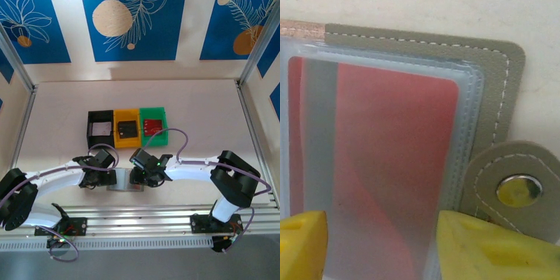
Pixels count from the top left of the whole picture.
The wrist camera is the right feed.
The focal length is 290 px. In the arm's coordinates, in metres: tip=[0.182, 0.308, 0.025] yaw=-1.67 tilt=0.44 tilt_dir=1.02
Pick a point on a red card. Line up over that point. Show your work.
Red card: at (389, 136)
Where the gripper would land: (388, 217)
Gap right in the picture ≈ 0.000 m
Gap up in the picture ≈ 0.029 m
Picture right, in the arm's axes = (cos(yaw), sin(yaw)) = (cos(-1.67), sin(-1.67)) = (-0.099, -0.995)
Picture up, in the arm's axes = (-sin(yaw), cos(yaw)) = (0.995, -0.099)
Move = gap right × picture right + gap up × picture up = 0.000 × (-0.099, -0.995) + 0.029 × (0.995, -0.099) = (0.029, -0.003) m
New position = tip + move = (0.182, 0.308) + (0.029, -0.003) = (0.211, 0.305) m
Length of the move = √(0.029² + (-0.003)²) = 0.029 m
Lined up already (within 0.02 m)? 0.029 ≥ 0.02, so no
